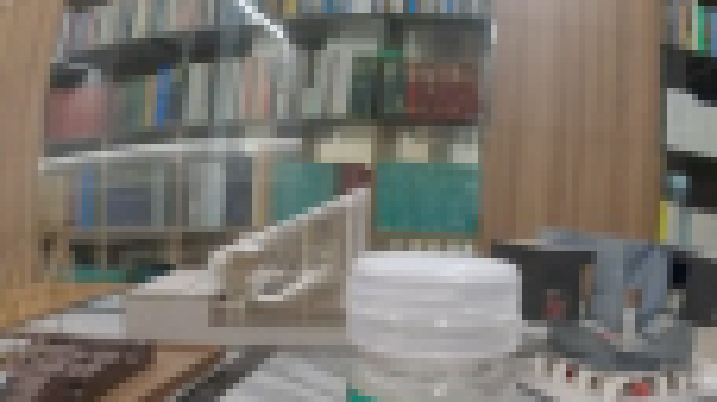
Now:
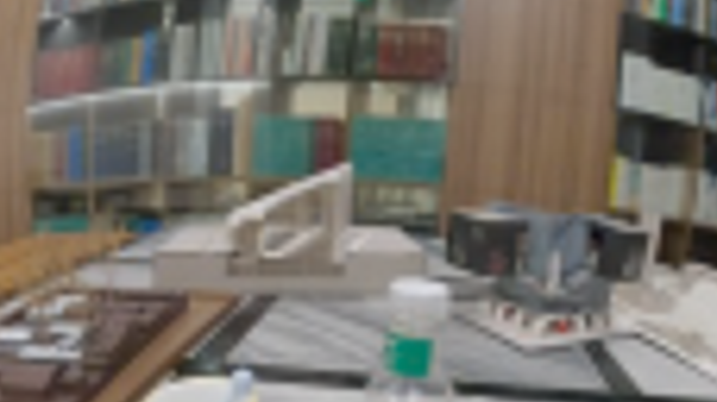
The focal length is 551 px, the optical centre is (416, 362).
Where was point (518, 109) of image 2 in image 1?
[558, 152]
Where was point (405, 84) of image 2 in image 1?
[436, 128]
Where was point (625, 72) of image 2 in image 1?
[669, 109]
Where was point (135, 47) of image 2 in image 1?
[148, 86]
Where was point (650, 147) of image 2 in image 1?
[697, 192]
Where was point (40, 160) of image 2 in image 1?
[52, 204]
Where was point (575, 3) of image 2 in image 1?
[613, 35]
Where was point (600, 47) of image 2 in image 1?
[641, 82]
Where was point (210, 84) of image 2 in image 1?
[228, 127]
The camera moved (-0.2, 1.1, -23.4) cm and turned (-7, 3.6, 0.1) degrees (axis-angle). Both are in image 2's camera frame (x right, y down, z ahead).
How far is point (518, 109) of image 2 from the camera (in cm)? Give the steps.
Same point in image 1: (558, 152)
Lens distortion: too large to triangulate
Estimated depth ≈ 221.8 cm
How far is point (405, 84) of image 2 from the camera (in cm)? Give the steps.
Same point in image 1: (436, 128)
Lens distortion: too large to triangulate
Estimated depth ≈ 231.9 cm
